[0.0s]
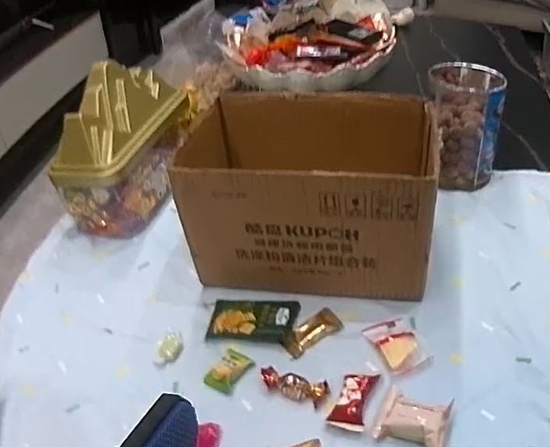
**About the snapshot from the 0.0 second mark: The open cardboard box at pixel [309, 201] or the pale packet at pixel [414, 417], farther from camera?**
the open cardboard box

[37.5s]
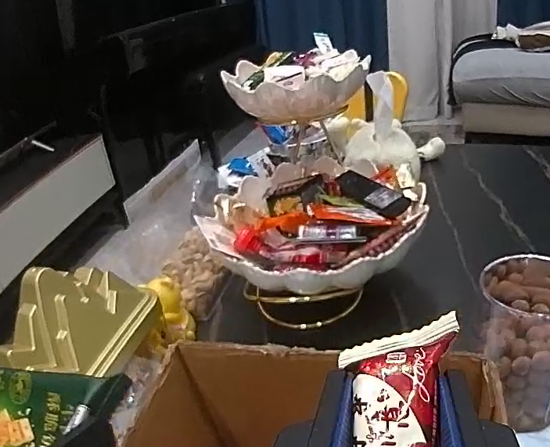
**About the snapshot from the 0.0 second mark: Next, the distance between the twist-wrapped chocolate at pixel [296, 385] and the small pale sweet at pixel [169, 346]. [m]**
around 0.138 m

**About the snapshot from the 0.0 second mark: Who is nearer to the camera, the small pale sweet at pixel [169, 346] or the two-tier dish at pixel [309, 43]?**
the small pale sweet

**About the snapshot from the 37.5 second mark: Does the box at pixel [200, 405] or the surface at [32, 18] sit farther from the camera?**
the surface at [32, 18]

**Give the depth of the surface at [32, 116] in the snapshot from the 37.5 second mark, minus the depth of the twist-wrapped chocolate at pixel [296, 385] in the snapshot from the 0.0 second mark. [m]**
1.349 m

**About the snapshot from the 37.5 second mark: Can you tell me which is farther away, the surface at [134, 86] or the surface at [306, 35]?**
the surface at [306, 35]

